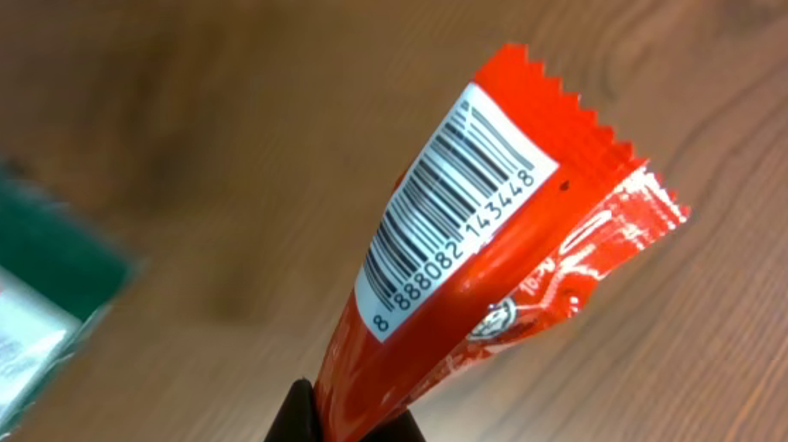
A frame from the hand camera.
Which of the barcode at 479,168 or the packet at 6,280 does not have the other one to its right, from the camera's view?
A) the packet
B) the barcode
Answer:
B
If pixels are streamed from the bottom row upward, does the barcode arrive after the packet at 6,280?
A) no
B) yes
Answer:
B
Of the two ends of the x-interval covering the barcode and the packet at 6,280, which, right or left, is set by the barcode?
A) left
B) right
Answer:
B
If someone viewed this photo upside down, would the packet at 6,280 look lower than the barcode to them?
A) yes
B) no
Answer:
B
